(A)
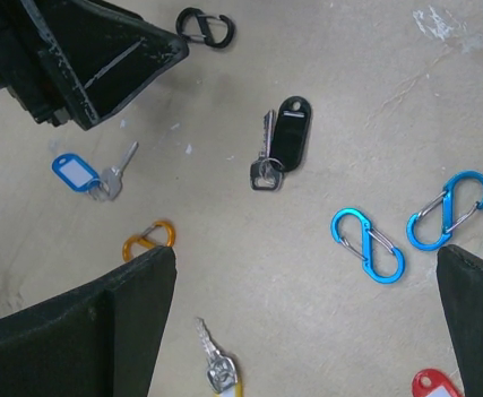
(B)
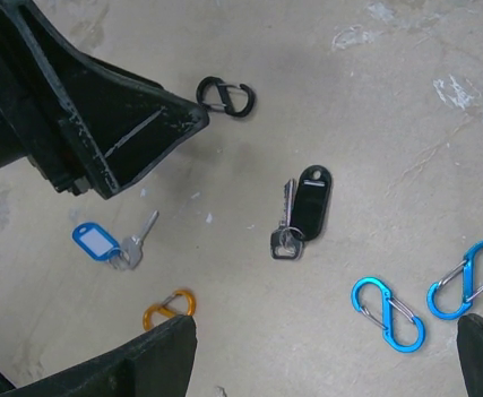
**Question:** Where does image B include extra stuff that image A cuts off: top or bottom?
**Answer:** top

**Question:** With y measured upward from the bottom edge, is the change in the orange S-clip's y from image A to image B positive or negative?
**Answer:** negative

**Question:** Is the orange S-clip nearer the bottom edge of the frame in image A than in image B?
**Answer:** no

